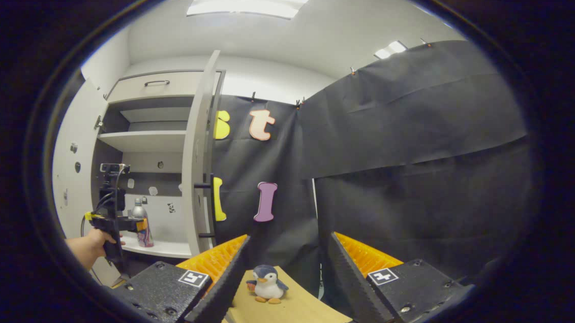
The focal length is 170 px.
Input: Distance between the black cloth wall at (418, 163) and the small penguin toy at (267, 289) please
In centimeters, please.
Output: Around 95.8 cm
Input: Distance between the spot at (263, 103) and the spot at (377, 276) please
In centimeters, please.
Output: Around 139.1 cm
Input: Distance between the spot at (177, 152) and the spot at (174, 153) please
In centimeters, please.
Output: Around 1.8 cm
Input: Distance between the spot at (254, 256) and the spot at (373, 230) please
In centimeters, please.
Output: Around 83.7 cm
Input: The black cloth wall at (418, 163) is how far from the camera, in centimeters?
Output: Around 54.4 cm
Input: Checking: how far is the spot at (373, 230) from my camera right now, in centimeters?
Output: Around 68.0 cm
